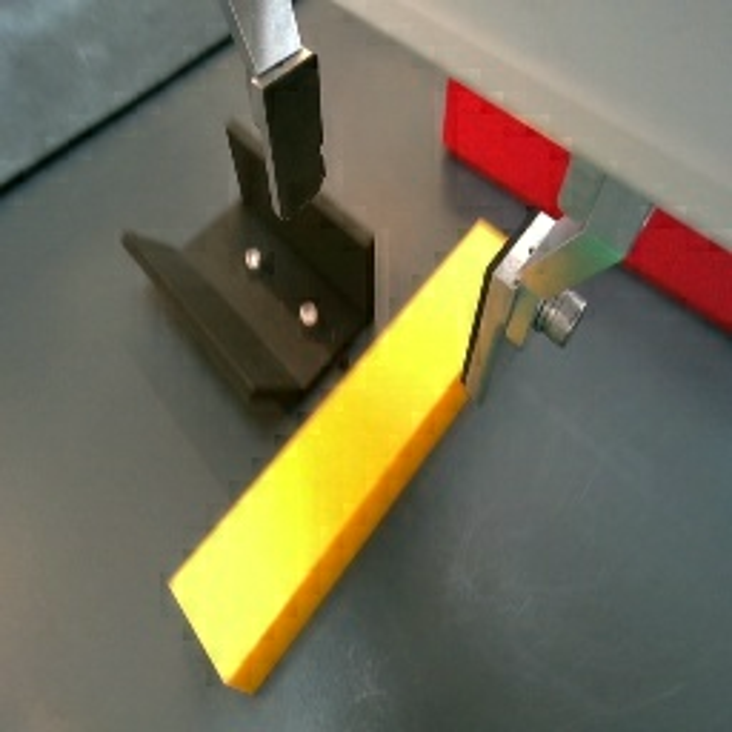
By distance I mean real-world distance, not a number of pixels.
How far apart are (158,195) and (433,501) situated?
0.255 metres

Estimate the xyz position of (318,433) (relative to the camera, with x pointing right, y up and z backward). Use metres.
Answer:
(-0.017, -0.022, -0.194)

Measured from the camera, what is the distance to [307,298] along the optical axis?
26.6 centimetres

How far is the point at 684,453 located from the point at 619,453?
0.032 meters

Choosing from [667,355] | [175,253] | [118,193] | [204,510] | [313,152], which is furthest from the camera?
[118,193]

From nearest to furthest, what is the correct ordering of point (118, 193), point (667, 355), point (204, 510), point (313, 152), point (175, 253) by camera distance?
point (313, 152)
point (204, 510)
point (667, 355)
point (175, 253)
point (118, 193)

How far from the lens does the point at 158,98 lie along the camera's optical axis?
37.8 centimetres

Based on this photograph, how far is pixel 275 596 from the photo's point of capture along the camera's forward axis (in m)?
0.166

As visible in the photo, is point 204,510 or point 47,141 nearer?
point 204,510

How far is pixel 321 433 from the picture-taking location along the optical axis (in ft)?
0.635

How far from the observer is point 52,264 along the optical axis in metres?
0.299

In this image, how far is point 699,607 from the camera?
191 mm

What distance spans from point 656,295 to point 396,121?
0.203 m

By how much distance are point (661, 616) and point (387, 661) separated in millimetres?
119

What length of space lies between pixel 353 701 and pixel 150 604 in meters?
0.098

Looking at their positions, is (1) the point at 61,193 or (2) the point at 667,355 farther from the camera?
(1) the point at 61,193

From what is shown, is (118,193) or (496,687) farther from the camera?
(118,193)

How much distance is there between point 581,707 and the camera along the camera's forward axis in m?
0.177

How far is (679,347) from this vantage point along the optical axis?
246 millimetres

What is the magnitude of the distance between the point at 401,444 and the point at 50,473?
0.187m

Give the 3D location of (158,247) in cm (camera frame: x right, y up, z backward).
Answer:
(-12.0, 5.4, -26.8)

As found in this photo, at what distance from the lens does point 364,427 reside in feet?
0.635

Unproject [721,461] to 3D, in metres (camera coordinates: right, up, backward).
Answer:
(0.179, -0.035, -0.217)
